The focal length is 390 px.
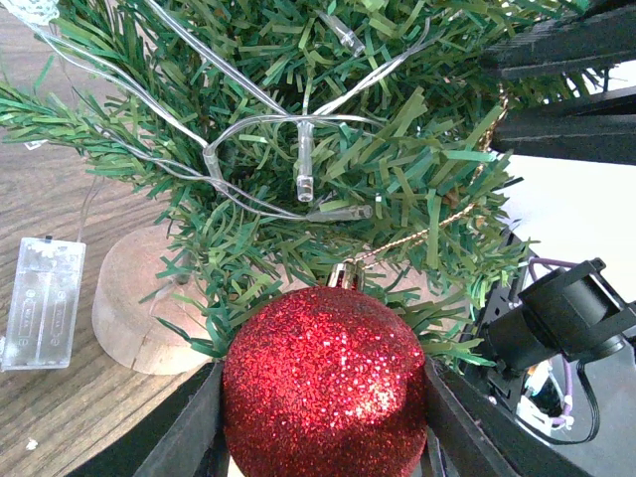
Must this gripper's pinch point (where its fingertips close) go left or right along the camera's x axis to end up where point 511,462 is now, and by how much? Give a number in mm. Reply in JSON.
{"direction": "right", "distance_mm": 25}

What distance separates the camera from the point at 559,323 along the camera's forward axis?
0.370 m

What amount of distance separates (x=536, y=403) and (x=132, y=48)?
51.5cm

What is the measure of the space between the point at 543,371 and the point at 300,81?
0.491 meters

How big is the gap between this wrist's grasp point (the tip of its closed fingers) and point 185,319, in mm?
180

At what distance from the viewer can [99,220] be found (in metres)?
0.316

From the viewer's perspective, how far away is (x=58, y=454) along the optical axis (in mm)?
214

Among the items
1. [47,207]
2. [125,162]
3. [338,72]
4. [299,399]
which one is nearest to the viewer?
[299,399]

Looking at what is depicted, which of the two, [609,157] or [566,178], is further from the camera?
[566,178]

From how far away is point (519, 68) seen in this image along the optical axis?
0.089 m

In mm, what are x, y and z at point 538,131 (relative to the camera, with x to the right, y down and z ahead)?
(54, -28, 96)

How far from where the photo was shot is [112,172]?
16.2 cm

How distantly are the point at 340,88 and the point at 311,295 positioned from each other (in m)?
0.081

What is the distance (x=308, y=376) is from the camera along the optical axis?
7.2 cm

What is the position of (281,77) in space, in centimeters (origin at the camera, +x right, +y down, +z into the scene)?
(-1.5, -5.9, 14.0)

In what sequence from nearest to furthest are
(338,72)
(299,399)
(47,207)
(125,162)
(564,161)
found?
(299,399) < (338,72) < (125,162) < (47,207) < (564,161)

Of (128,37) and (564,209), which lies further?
(564,209)

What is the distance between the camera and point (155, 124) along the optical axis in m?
0.151

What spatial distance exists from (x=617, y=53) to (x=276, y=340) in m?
0.092

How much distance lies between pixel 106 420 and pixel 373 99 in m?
0.239

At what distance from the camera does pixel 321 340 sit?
7.6 centimetres

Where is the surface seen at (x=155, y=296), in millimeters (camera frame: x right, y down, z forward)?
(-106, 35, 247)

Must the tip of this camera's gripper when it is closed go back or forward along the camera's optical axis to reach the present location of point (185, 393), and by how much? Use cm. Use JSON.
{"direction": "back", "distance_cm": 2.3}

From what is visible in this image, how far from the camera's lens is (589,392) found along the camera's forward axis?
360mm

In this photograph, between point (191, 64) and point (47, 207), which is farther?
point (47, 207)

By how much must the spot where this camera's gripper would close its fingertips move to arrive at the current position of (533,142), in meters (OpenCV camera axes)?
(0.053, -0.060, 0.003)

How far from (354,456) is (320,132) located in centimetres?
9.2
